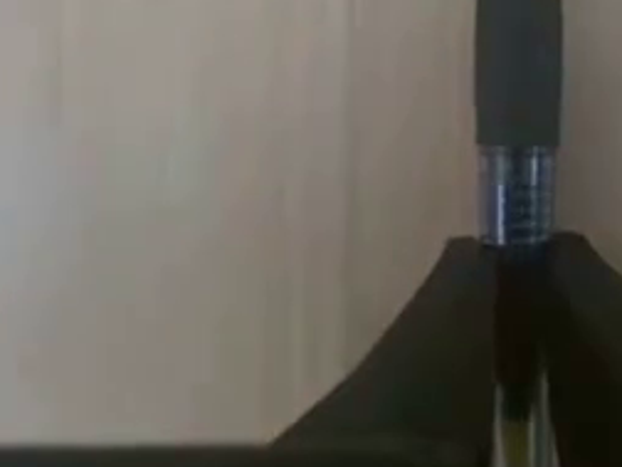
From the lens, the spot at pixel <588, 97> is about 9.0cm away.
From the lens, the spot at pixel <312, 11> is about 10.3cm away.
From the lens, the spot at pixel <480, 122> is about 9.1cm away.
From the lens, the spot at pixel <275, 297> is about 11.3cm away.
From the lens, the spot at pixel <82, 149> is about 11.9cm away.
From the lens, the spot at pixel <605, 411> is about 7.4cm away.
